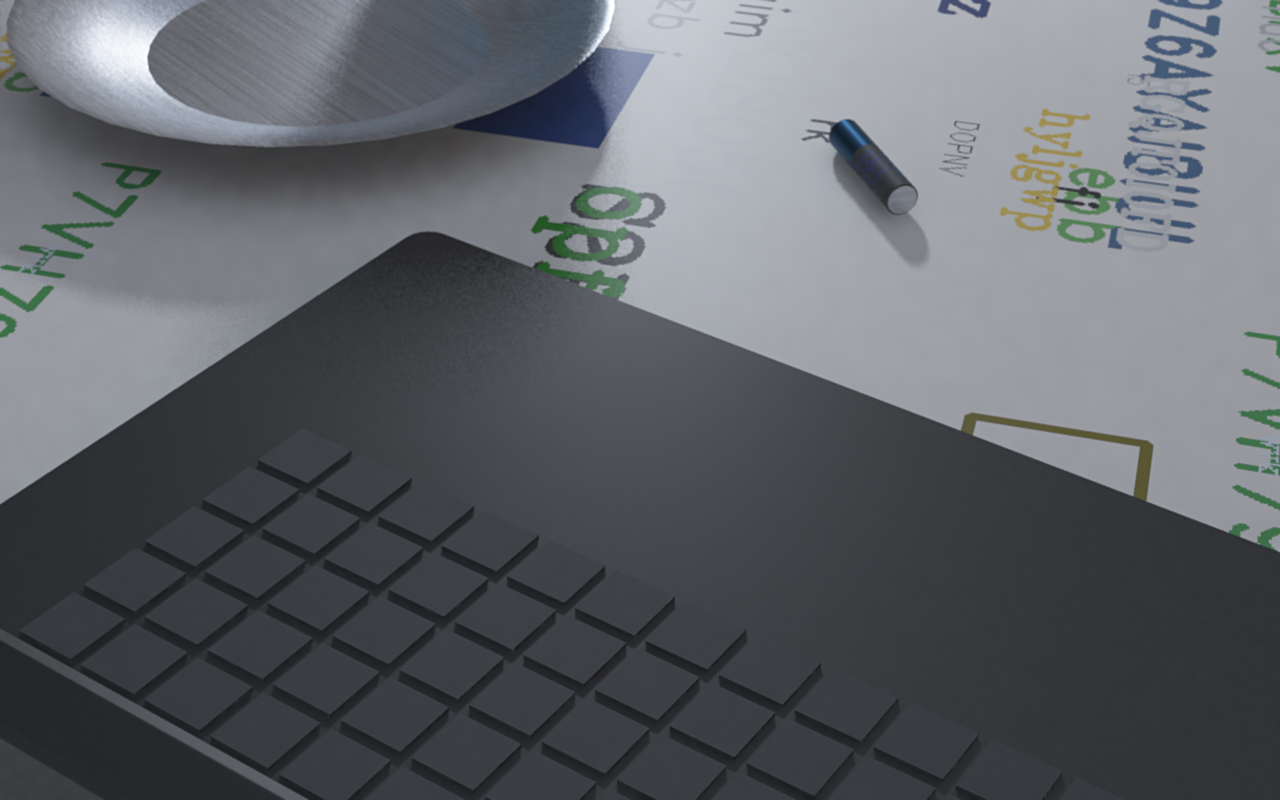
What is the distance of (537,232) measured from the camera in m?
0.64

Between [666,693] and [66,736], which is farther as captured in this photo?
[666,693]

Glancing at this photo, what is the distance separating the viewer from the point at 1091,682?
18.14 inches

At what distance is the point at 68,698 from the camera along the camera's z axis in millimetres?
181

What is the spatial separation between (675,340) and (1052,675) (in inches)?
5.96

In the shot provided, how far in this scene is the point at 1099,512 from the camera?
509 mm

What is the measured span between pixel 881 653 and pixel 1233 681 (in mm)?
75

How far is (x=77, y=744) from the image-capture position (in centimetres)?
17.8

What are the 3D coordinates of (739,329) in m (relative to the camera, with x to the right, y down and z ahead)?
(0.027, -0.019, 0.594)

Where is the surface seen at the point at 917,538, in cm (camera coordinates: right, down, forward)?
(6.5, 3.2, 50.0)

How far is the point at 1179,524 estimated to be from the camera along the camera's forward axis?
505mm

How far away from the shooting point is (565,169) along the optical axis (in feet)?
2.19

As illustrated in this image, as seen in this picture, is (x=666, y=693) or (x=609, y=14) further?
(x=609, y=14)

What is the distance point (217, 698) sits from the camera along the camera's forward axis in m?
0.45

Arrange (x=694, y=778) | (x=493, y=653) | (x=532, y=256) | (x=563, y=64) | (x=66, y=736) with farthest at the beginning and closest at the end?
(x=563, y=64) → (x=532, y=256) → (x=493, y=653) → (x=694, y=778) → (x=66, y=736)

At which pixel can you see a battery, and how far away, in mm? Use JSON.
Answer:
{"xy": [873, 167], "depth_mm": 650}

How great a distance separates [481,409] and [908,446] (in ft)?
0.35

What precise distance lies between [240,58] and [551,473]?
0.26 metres
